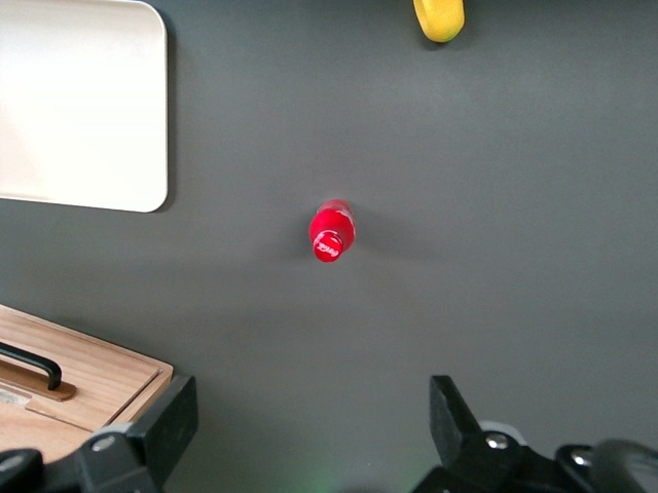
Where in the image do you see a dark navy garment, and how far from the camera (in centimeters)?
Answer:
no dark navy garment in view
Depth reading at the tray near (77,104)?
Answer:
approx. 52.2cm
